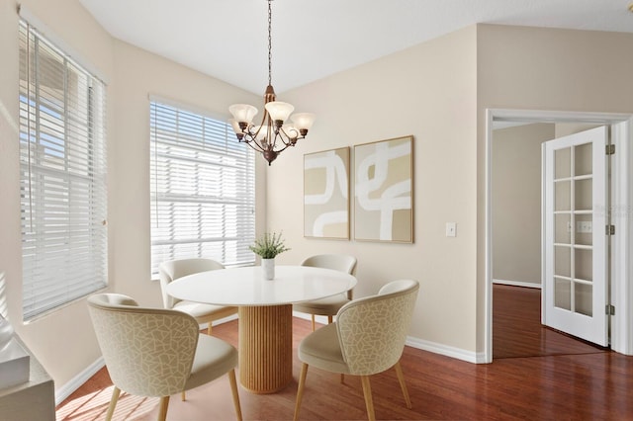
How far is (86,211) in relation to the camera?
7.93 feet

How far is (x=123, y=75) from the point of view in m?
2.79

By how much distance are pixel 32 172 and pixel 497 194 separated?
20.1 feet

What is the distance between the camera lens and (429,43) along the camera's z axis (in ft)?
9.21

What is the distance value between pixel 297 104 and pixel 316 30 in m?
1.24

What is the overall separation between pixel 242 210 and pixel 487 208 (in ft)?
8.79

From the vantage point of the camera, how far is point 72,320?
2.21 metres

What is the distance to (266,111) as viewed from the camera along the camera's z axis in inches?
84.7

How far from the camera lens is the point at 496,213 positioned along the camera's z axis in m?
5.56

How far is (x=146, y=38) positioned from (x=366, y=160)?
2.26 metres

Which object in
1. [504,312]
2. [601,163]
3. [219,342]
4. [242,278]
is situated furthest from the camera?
[504,312]

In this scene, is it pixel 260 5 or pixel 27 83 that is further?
pixel 260 5

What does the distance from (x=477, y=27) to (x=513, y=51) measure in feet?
1.22

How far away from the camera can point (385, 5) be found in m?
2.31

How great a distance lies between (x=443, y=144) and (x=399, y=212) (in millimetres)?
720

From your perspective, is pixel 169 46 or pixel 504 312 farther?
pixel 504 312

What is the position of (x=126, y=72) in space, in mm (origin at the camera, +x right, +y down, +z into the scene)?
(-1706, -1236, 2812)

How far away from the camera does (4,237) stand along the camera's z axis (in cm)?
162

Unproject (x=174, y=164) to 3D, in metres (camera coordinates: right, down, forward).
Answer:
(-1.46, -0.47, 3.23)

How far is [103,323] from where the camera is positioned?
1391 millimetres

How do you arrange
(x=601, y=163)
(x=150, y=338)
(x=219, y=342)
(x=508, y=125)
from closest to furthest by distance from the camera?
(x=150, y=338) < (x=219, y=342) < (x=601, y=163) < (x=508, y=125)

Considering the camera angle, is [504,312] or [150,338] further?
[504,312]

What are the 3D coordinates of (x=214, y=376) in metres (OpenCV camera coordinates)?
(-0.51, 0.82, 1.56)
